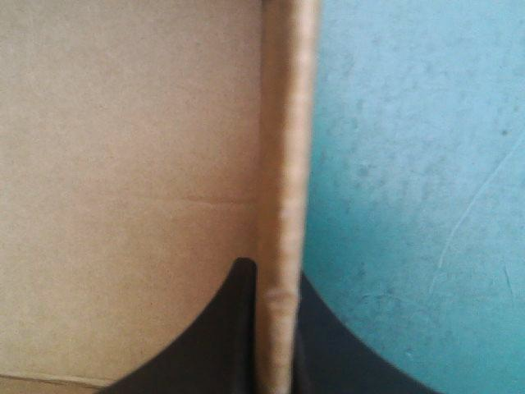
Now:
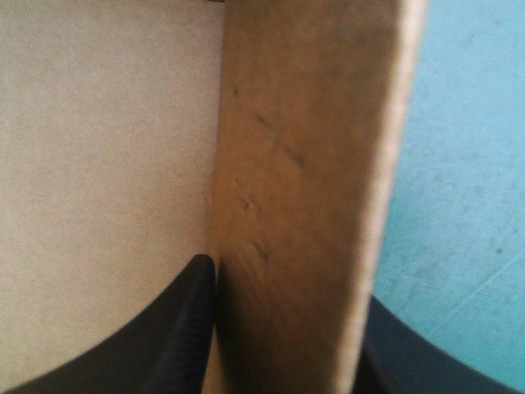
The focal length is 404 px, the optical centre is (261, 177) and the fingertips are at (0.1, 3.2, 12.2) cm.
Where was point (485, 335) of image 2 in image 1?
[509, 224]
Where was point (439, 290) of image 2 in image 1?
[452, 184]
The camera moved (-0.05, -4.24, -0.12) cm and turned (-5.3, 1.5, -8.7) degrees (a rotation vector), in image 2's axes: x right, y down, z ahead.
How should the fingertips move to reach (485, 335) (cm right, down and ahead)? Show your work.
Same point in image 1: (509, 224)
Lens distortion: small
With the camera's turn undone = (509, 224) rotated by (5.3, -1.5, 8.7) degrees = (485, 221)
Shift in y = 221 - 335 = -114 px
Pixels from centre = 221 - 177 = 44 px
Depth = (focal length * move down - pixels from centre * move ahead) / shift = (404 * (-4.24) - 44 * (-0.12)) / (-114) = (-1712.96 - (-5.28)) / (-114) = -1707.68 / (-114) = 15.0 cm
Right of the camera: about 8.2 cm
Down from the camera: about 5.7 cm
Offset = (right, down, depth) - fingertips = (8.2, 5.7, 15.0) - (0.1, 3.2, 12.2) = (8.1, 2.5, 2.8) cm
Between the fingers? no
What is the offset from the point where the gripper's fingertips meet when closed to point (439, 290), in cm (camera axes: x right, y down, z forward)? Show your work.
Same point in image 1: (452, 184)
Lens distortion: small
With the camera's turn undone = (452, 184) rotated by (5.3, -1.5, 8.7) degrees = (439, 175)
Shift in y = 175 - 290 = -115 px
Pixels from centre = 175 - 177 = -2 px
Depth = (focal length * move down - pixels from centre * move ahead) / shift = (404 * (-4.24) - (-2) * (-0.12)) / (-115) = (-1712.96 - 0.24) / (-115) = -1713.2 / (-115) = 14.9 cm
Right of the camera = (x - centre x) * depth / focal length = (439 - 261) * 14.9 / 404 = 6.6 cm
Down from the camera = (y - centre y) * depth / focal length = (290 - 177) * 14.9 / 404 = 4.2 cm
Offset = (right, down, depth) - fingertips = (6.6, 4.2, 14.9) - (0.1, 3.2, 12.2) = (6.5, 1.0, 2.7) cm
Between the fingers? no
